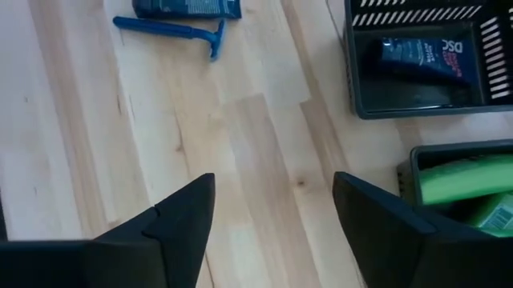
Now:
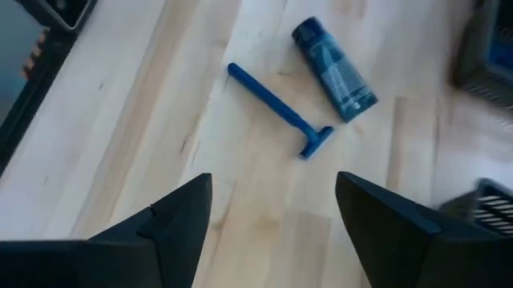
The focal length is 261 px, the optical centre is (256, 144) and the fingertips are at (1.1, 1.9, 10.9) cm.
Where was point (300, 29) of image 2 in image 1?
out of view
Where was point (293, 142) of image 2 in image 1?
[202, 51]
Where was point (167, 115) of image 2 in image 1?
[93, 91]
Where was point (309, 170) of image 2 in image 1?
[225, 66]
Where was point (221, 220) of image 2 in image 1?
[179, 143]
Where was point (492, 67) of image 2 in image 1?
out of view
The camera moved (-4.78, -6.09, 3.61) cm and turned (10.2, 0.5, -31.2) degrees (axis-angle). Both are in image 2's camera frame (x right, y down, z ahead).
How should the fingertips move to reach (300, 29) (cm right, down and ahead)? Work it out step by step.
Match in image 1: out of view, so can't triangulate
Depth by eye ≈ 24.4 cm
Right of the camera = (x - centre x) · depth / focal length = (300 - 256) · 24.4 / 261 = 4.1 cm
Down from the camera = (y - centre y) · depth / focal length = (29 - 144) · 24.4 / 261 = -10.8 cm
From the fingertips = (right, down, depth) - fingertips = (4.1, -10.8, 24.4) - (1.1, 1.9, 10.9) = (3.0, -12.7, 13.5) cm
Would the fingertips close on that exact spot? no
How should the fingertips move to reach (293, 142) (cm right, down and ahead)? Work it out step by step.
Match in image 1: (202, 51)
Lens distortion: small
With the camera's turn undone = (202, 51) rotated by (-10.2, -0.5, 31.2) degrees = (244, 85)
Parallax in y = 85 - 142 = -57 px
Pixels from centre = 85 - 144 = -59 px
Depth = (focal length · move down - pixels from centre · move ahead) / parallax = (261 · (-6.09) - (-59) · 3.61) / (-57) = (-1589.49 - (-212.99)) / (-57) = -1376.5 / (-57) = 24.1 cm
Right of the camera = (x - centre x) · depth / focal length = (293 - 256) · 24.1 / 261 = 3.4 cm
Down from the camera = (y - centre y) · depth / focal length = (142 - 144) · 24.1 / 261 = -0.2 cm
From the fingertips = (right, down, depth) - fingertips = (3.4, -0.2, 24.1) - (1.1, 1.9, 10.9) = (2.3, -2.1, 13.2) cm
Would the fingertips close on that exact spot? no
